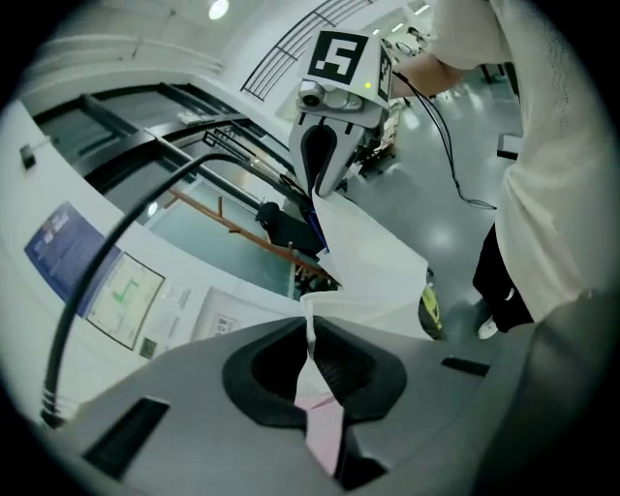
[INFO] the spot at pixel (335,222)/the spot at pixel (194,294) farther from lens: the spot at pixel (194,294)
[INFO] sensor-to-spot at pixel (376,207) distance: 229 centimetres
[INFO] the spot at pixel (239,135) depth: 226 centimetres
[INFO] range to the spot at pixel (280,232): 124 centimetres
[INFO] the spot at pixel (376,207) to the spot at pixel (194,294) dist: 254 centimetres
